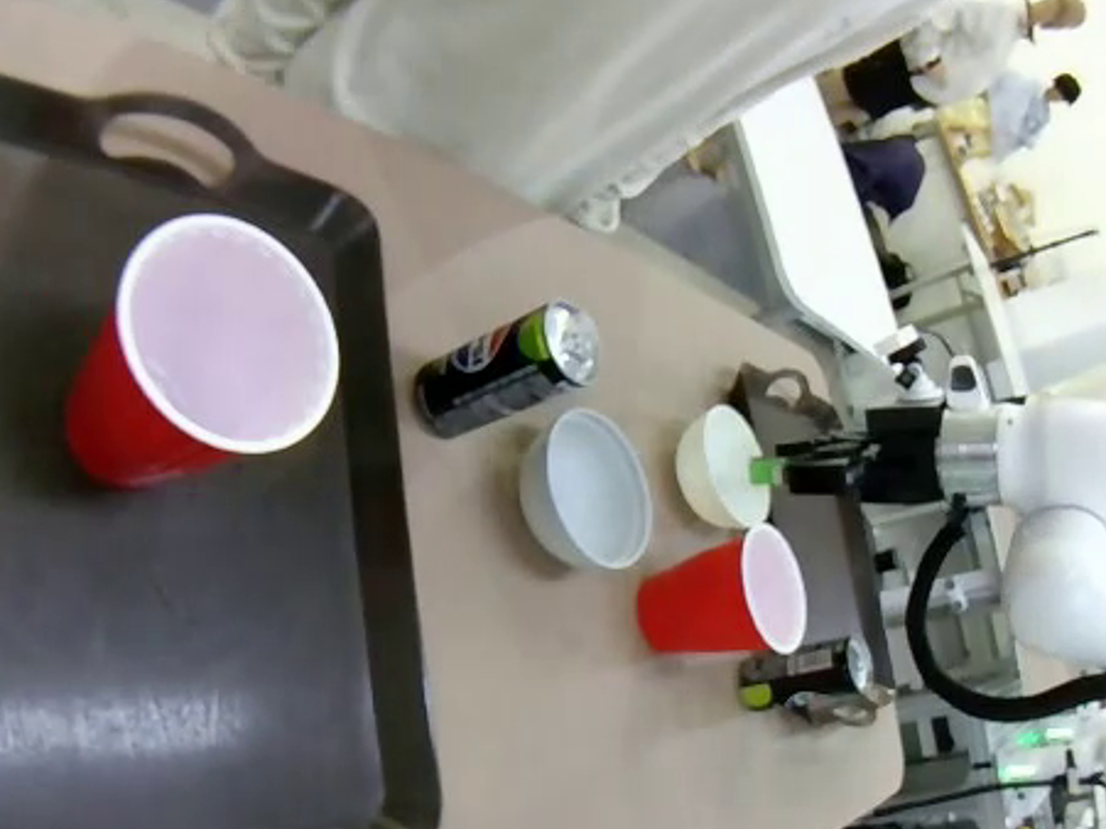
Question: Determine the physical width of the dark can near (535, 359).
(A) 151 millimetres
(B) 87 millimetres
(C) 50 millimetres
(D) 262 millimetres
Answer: (C) 50 millimetres

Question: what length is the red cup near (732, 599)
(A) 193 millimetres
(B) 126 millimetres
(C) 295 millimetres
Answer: (B) 126 millimetres

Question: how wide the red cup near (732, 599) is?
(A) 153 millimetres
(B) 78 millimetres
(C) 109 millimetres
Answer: (B) 78 millimetres

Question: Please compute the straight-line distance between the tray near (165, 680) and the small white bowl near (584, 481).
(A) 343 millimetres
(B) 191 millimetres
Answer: (A) 343 millimetres

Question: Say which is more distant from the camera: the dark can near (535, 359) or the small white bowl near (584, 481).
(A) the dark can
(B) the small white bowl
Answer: (B) the small white bowl

